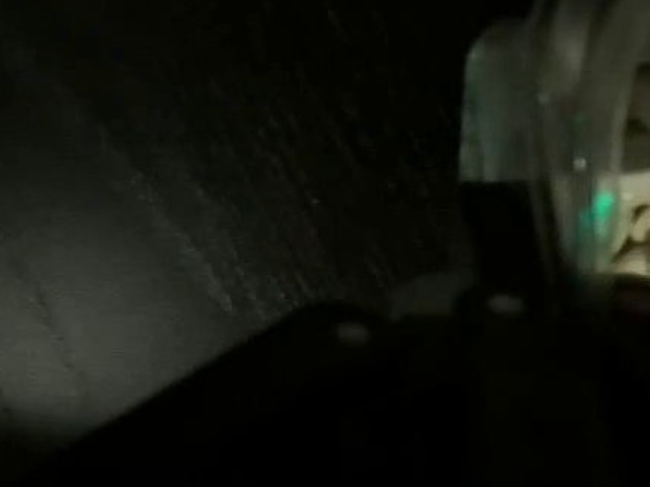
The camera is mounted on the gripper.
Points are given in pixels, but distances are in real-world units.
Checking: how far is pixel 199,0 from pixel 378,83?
Approximately 2.1 inches.

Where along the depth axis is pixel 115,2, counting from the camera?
Approximately 11.2 inches.

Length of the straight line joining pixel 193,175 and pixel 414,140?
Approximately 2.4 inches.

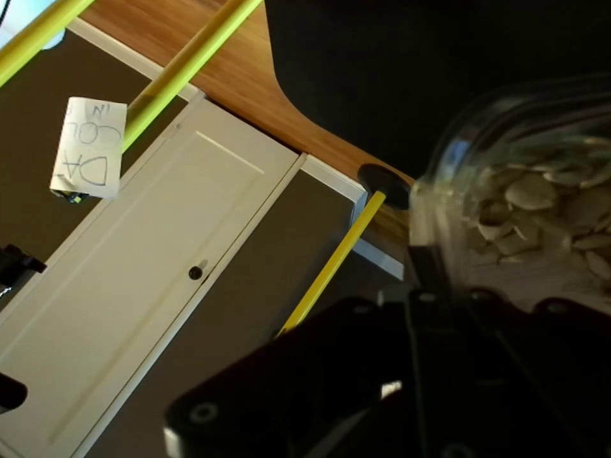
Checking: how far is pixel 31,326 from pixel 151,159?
Approximately 69.4 inches.

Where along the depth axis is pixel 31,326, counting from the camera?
Approximately 157.5 inches.

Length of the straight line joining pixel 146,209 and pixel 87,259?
Approximately 25.6 inches.

